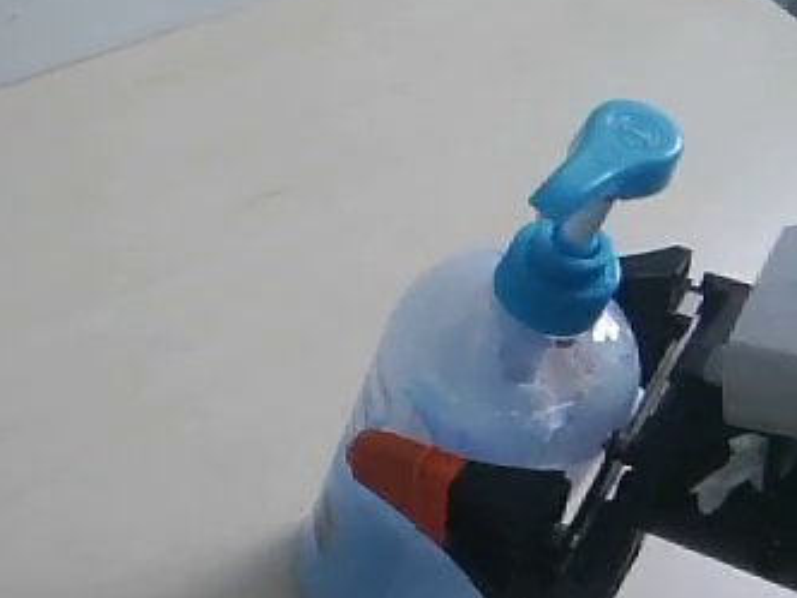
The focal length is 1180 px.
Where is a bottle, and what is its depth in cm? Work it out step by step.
Location: (510, 361)
Opposite edges: (400, 306), (600, 451)
Span in the image = √((600 - 400)² + (451 - 306)²) = 247 px
Actual span ≈ 8.1 cm
Distance = focal length · actual span / span in the image = 1180 · 8.1 / 247 = 38.7 cm
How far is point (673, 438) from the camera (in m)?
0.343
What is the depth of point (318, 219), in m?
0.670
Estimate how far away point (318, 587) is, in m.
0.506
